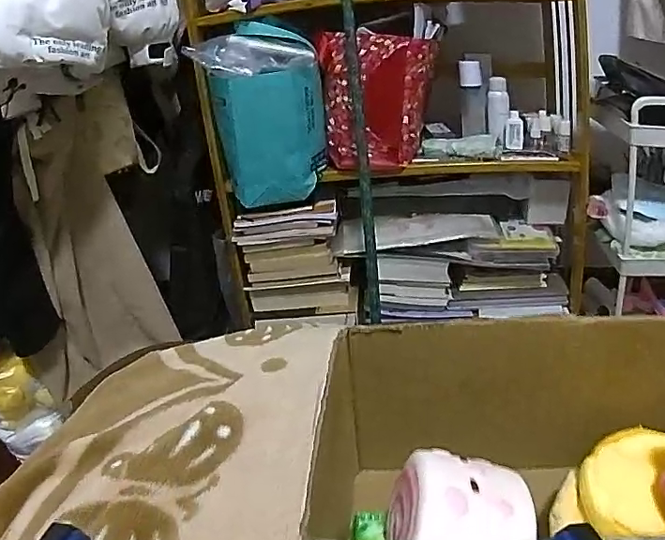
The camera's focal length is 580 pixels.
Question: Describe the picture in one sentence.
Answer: An open cardboard box holding a pink plush roll and a yellow soft toy sits beside a beige and brown patterned cloth, with a shelf of books, bags and bottles behind and clothes hanging on the left.

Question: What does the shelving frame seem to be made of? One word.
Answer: Wood

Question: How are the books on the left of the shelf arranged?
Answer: They are stacked flat in a pile.

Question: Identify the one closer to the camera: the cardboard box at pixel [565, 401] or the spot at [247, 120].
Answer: The cardboard box at pixel [565, 401].

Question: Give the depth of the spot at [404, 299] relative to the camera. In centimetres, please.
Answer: Roughly 114.3 centimetres.

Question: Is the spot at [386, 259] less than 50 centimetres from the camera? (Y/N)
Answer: N

